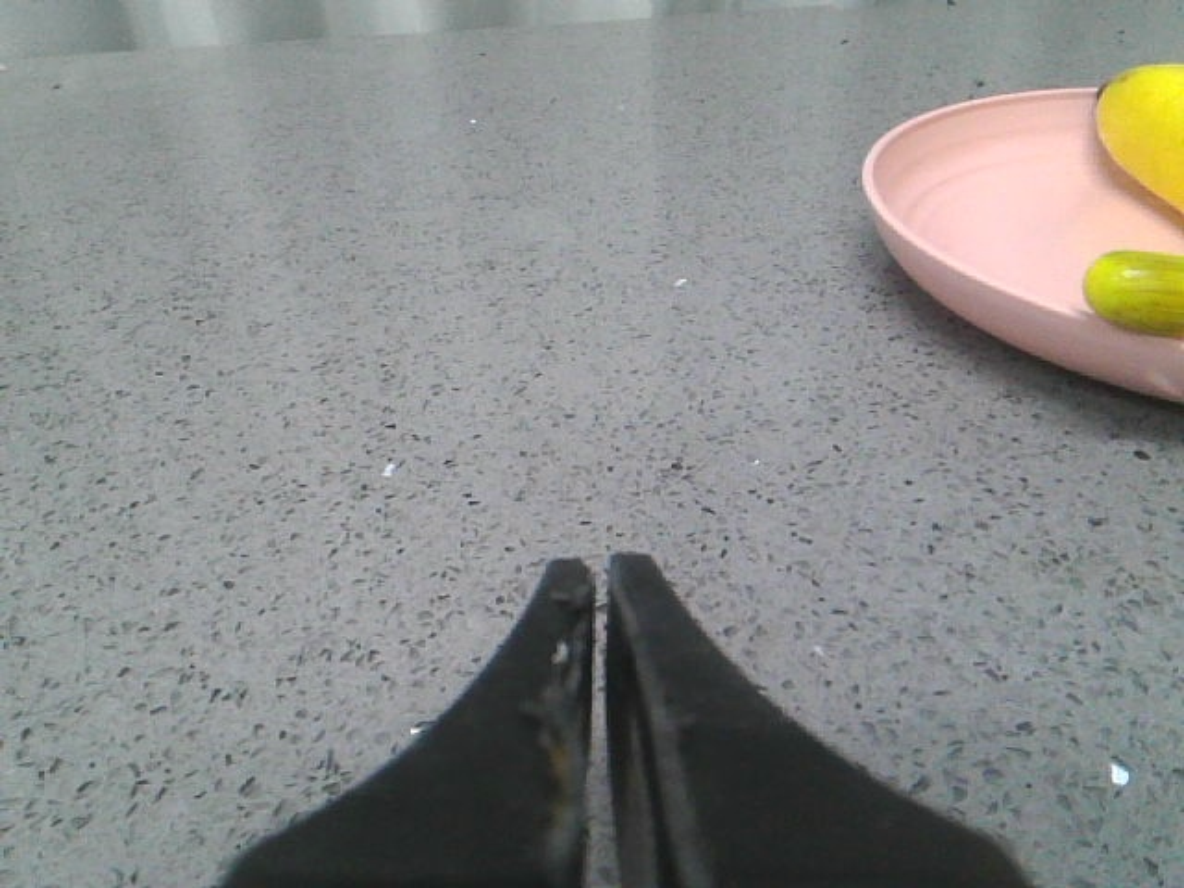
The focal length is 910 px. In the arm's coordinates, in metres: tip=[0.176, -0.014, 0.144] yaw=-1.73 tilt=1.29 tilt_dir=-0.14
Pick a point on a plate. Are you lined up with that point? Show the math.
Plate: at (983, 211)
Where the gripper would land, going straight down: (592, 840)
Error right in the picture ≈ 0.133 m
Error up in the picture ≈ 0.220 m
Picture right, in the arm's axes = (cos(yaw), sin(yaw)) = (cos(-1.73), sin(-1.73)) = (-0.159, -0.987)
Picture up, in the arm's axes = (-sin(yaw), cos(yaw)) = (0.987, -0.159)
Move = error right × picture right + error up × picture up = 0.133 × (-0.159, -0.987) + 0.220 × (0.987, -0.159) = (0.196, -0.166) m
Goal = tip + move = (0.176, -0.014) + (0.196, -0.166) = (0.372, -0.180) m
Length of the move = √(0.196² + (-0.166)²) = 0.257 m
Lined up (within 0.02 m)? 0.257 ≥ 0.02, so no
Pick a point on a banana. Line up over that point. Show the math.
Banana: at (1144, 130)
Where the gripper would land, going straight down: (592, 840)
Error right in the picture ≈ 0.183 m
Error up in the picture ≈ 0.229 m
Picture right, in the arm's axes = (cos(yaw), sin(yaw)) = (cos(-1.73), sin(-1.73)) = (-0.159, -0.987)
Picture up, in the arm's axes = (-sin(yaw), cos(yaw)) = (0.987, -0.159)
Move = error right × picture right + error up × picture up = 0.183 × (-0.159, -0.987) + 0.229 × (0.987, -0.159) = (0.197, -0.217) m
Goal = tip + move = (0.176, -0.014) + (0.197, -0.217) = (0.373, -0.231) m
Length of the move = √(0.197² + (-0.217)²) = 0.293 m
Lined up already (within 0.02 m)? 0.293 ≥ 0.02, so no
